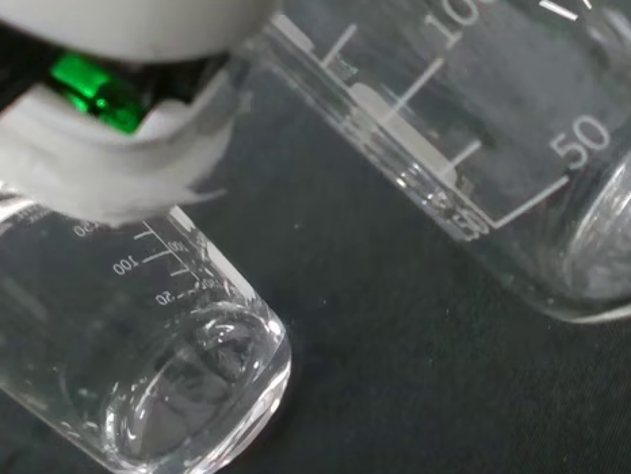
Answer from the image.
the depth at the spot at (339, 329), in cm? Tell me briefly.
The range from the camera to the spot at (339, 329) is 24 centimetres.
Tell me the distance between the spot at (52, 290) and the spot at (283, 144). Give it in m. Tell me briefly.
The straight-line distance between the spot at (52, 290) and the spot at (283, 144) is 0.17 metres.
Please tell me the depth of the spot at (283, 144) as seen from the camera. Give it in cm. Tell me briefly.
Seen from the camera, the spot at (283, 144) lies at a depth of 35 centimetres.
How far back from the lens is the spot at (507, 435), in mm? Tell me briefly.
The z-distance from the camera to the spot at (507, 435) is 182 millimetres.
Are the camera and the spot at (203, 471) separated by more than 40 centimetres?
no
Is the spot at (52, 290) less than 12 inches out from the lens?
yes
